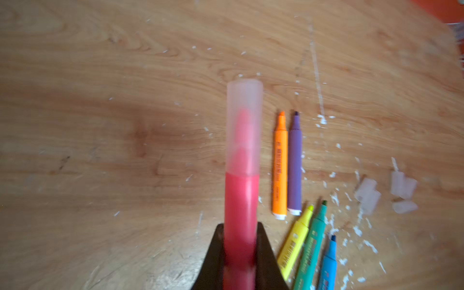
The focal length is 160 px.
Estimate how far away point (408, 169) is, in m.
0.300
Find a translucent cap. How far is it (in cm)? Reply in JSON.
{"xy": [243, 90], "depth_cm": 7.7}
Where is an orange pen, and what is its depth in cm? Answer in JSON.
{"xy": [281, 146], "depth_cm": 20.2}
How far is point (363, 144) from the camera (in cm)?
26.9
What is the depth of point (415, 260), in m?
0.265
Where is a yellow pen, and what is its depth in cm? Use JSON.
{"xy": [297, 236], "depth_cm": 19.1}
